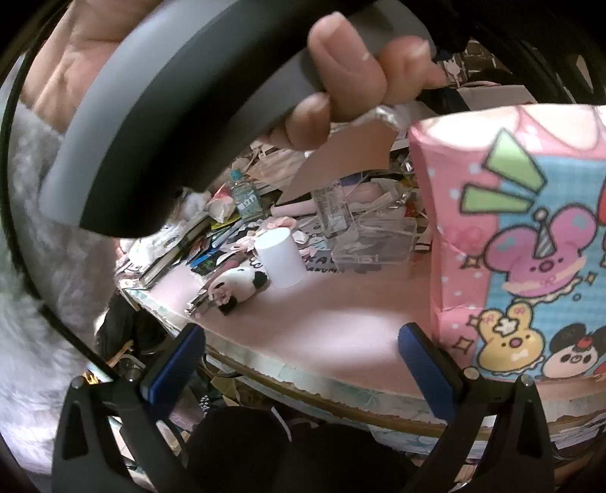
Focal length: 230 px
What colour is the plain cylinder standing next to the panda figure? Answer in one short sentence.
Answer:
The cylinder is white.
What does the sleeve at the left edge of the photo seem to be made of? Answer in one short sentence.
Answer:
It seems to be made of soft, fluffy fabric.
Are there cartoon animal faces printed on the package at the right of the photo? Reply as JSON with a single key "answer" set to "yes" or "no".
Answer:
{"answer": "yes"}
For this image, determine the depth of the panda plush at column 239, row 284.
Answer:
around 234 mm
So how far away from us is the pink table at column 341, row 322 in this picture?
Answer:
around 179 mm
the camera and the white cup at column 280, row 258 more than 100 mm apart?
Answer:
yes
